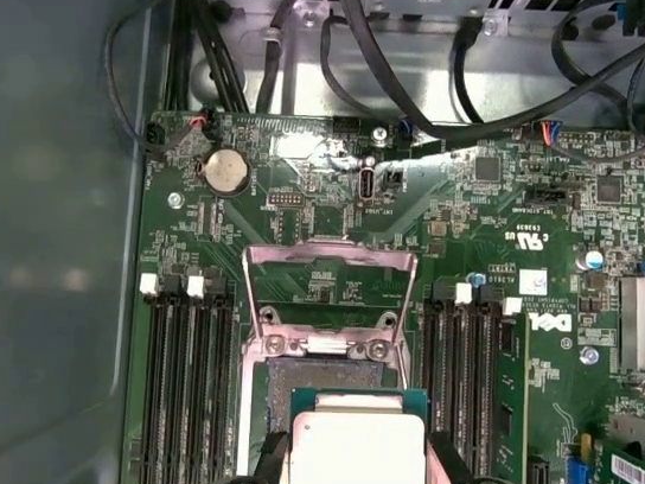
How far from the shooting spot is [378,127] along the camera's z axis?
0.225 m

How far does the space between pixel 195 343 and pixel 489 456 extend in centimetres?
14.2

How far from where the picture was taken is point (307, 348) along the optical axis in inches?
8.24

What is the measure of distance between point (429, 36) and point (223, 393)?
0.671ft

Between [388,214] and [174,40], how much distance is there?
0.144 meters

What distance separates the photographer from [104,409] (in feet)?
0.651

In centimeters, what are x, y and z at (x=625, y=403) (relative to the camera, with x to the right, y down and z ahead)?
(13.9, 7.4, 20.8)

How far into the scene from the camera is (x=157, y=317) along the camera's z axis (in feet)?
0.697

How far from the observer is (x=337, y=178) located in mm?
224

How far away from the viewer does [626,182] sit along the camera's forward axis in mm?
221

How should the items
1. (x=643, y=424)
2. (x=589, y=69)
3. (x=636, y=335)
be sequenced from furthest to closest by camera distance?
(x=589, y=69) > (x=636, y=335) > (x=643, y=424)

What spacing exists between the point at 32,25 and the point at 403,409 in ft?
0.542

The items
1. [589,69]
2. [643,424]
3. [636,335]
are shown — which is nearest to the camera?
[643,424]

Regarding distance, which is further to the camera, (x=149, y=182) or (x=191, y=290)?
(x=149, y=182)

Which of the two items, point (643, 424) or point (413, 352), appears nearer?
point (643, 424)

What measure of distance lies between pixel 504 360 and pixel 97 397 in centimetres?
17.2

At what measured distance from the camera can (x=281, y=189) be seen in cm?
22.4

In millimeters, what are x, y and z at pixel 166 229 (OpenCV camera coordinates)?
(-73, -6, 222)

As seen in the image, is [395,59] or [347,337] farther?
[395,59]

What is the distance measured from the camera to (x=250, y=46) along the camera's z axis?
0.250 meters

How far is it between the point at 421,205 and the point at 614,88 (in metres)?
0.112

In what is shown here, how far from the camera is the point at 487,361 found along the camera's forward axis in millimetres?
208

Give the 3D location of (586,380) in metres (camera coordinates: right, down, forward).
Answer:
(0.121, 0.064, 0.210)
